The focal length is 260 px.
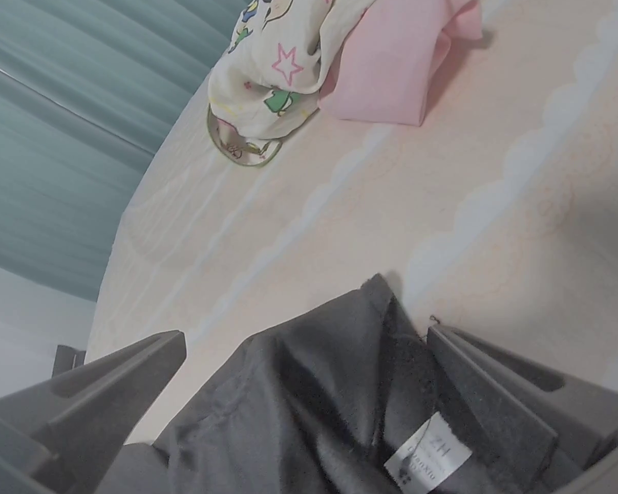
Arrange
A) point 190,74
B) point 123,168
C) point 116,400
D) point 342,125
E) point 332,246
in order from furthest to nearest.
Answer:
point 123,168, point 190,74, point 342,125, point 332,246, point 116,400

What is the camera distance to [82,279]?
1.85 m

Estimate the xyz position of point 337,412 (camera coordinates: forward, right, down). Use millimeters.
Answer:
(97, 11, 64)

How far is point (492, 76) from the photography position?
3.92 inches

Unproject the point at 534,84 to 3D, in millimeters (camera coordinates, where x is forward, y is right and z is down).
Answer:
(83, 104, -68)

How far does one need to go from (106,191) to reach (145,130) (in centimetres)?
52.8

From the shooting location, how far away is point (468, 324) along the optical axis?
0.288 ft

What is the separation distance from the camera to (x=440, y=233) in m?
0.10

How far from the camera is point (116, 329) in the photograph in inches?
19.21

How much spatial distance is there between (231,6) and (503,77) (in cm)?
149.2

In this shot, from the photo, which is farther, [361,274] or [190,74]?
[190,74]

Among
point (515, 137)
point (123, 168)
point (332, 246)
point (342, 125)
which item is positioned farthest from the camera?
point (123, 168)

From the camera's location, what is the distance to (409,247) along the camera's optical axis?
0.11 m

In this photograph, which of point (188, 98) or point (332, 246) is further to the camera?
point (188, 98)

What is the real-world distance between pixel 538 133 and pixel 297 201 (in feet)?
0.46

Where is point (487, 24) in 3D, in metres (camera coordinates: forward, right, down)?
(0.104, 0.108, -0.124)

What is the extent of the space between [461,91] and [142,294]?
1.619 ft

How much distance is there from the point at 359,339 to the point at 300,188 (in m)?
0.11

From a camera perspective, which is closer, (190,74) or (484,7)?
(484,7)

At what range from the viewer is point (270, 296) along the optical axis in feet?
0.55

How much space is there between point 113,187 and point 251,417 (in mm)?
1851

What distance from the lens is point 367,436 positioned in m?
0.09

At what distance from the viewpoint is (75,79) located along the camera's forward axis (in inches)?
36.04
